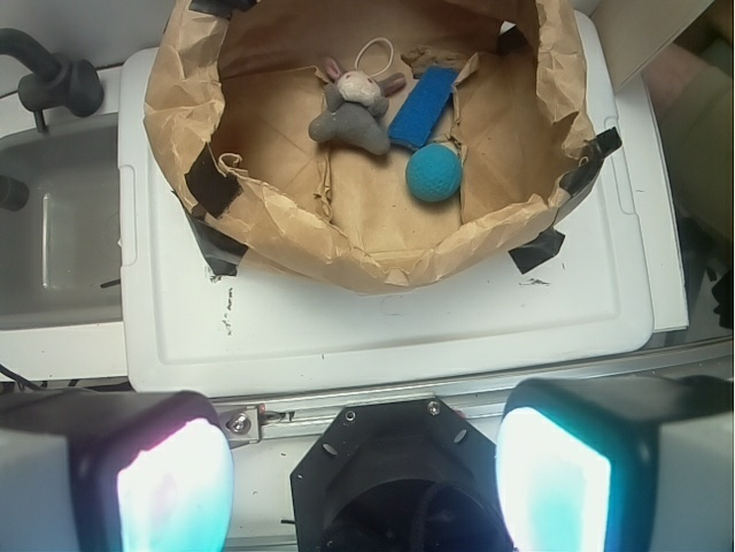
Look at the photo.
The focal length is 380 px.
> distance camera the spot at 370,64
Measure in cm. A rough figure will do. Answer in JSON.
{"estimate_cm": 30}
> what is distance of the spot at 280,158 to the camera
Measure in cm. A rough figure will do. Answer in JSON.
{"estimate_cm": 30}
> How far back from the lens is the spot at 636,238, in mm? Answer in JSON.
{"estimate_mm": 290}
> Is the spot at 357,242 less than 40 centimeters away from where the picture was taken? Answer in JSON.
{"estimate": true}
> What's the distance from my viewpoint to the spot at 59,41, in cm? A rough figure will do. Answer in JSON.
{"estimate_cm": 30}
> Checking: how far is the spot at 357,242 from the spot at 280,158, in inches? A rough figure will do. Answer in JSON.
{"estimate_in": 4}
